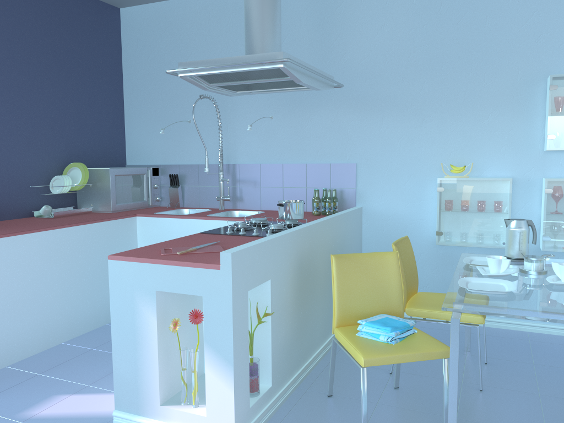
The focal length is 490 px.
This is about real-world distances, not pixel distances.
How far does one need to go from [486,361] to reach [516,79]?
69.9 inches

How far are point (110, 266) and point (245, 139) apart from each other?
2.10m

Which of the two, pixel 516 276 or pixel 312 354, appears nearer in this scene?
pixel 516 276

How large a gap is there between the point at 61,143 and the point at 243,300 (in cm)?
258

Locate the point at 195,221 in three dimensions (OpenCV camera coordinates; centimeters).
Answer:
(-62, 7, 351)

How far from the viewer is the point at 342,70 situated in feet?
11.8

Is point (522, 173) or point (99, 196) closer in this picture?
point (522, 173)

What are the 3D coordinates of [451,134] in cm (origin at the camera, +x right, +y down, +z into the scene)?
(116, -53, 333)

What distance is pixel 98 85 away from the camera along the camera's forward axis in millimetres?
4122

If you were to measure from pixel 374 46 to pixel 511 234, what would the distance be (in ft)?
5.42

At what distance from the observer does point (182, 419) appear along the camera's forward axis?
2.00 m

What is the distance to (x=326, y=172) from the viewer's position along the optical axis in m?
3.69

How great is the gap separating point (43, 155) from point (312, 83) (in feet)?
7.25

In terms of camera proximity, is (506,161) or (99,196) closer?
(506,161)

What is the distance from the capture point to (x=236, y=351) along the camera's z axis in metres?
1.89

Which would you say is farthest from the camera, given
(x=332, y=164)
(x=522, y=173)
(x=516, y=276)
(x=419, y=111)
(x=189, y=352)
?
(x=332, y=164)

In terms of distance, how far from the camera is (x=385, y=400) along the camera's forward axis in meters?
2.33

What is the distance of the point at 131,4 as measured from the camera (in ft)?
13.8

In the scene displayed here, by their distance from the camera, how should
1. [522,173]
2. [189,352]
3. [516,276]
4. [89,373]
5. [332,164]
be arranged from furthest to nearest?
[332,164] → [522,173] → [89,373] → [516,276] → [189,352]

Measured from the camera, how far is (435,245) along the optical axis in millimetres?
3441

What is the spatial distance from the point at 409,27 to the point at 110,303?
2647mm

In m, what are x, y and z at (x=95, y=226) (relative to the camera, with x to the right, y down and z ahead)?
(-1.28, 0.10, 3.34)

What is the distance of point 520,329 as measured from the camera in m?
3.26
